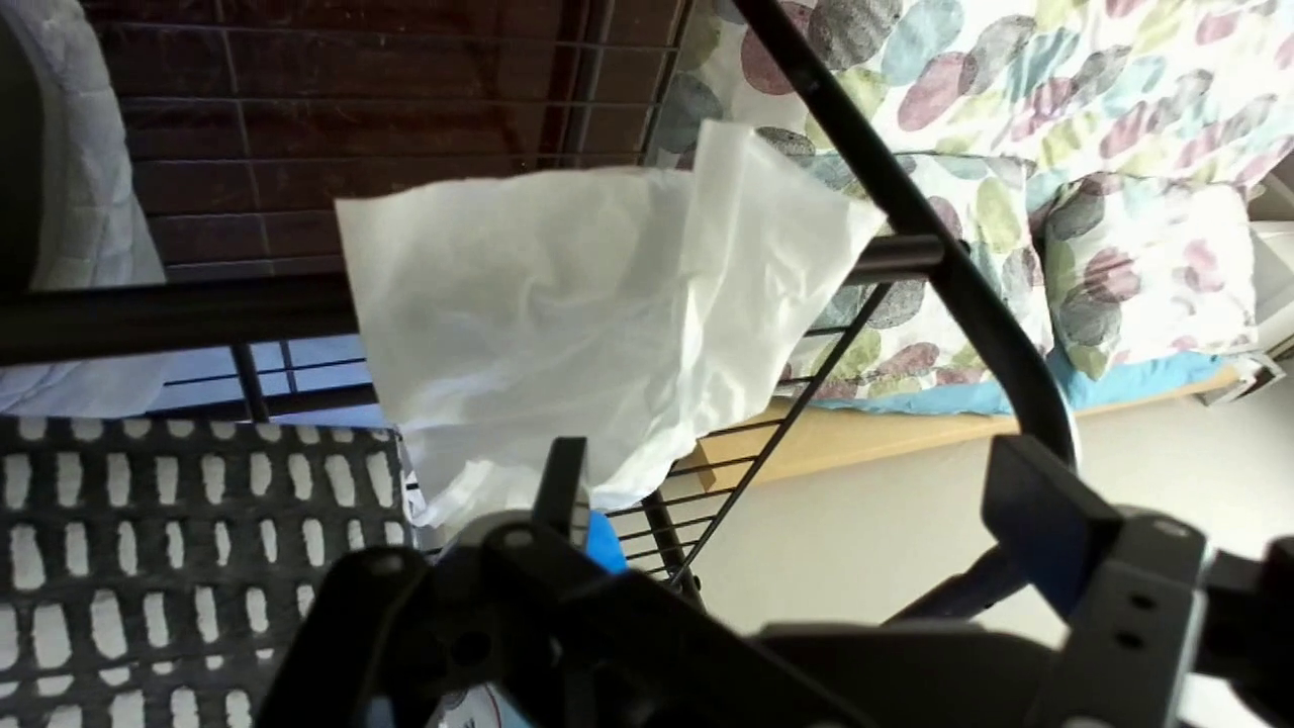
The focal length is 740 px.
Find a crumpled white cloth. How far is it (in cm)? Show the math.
Pixel: (566, 292)
Edges: (372, 377), (846, 276)
Apparent size = √((846 - 372)² + (377 - 276)²) = 485 px
Actual size ≈ 11.6 cm
Depth = focal length · actual size / apparent size = 740 · 11.6 / 485 = 17.7 cm
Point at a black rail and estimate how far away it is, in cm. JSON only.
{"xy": [183, 315], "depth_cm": 15.0}
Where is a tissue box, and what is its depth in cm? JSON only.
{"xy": [183, 567], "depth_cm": 15.7}
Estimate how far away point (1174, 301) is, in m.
1.64
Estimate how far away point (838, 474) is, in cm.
144.7
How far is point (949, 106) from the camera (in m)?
1.23
